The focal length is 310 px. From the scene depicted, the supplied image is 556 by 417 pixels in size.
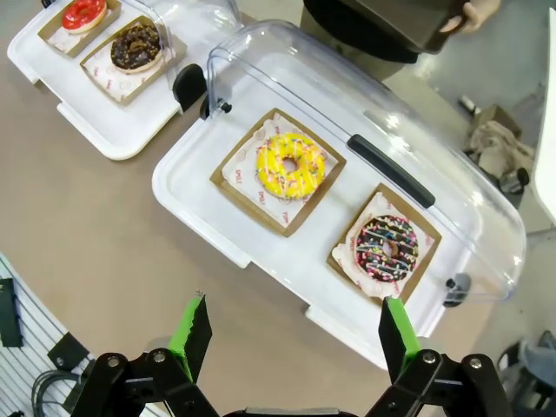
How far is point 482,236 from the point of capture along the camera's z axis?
0.894ft

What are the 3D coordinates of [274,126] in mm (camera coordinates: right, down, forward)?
(-7, -127, 432)

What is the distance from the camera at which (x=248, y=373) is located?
400 millimetres

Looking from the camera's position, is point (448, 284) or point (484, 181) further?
point (448, 284)

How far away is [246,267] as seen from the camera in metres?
0.424

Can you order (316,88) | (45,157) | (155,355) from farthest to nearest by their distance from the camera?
(45,157), (316,88), (155,355)

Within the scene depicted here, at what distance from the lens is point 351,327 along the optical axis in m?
0.421

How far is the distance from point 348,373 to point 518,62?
2.335m

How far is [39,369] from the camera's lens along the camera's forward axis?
0.466 meters

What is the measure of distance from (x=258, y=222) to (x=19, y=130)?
0.459m

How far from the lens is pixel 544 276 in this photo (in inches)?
56.47

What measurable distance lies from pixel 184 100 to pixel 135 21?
0.214m

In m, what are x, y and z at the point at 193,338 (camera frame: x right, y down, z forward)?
(-0.033, 0.047, 0.112)

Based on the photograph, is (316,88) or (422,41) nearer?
(316,88)

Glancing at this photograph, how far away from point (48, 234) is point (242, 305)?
318 mm

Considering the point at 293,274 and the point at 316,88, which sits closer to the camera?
the point at 316,88

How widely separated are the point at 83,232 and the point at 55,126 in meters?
0.194

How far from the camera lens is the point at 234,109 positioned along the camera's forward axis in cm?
43.2

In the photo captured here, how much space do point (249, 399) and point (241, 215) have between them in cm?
26.3

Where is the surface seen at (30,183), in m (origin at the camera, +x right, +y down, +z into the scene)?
(-0.402, -0.053, 0.397)

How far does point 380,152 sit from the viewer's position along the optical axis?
9.99 inches

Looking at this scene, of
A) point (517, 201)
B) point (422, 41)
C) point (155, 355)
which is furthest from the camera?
point (517, 201)

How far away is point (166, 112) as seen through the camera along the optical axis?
420mm
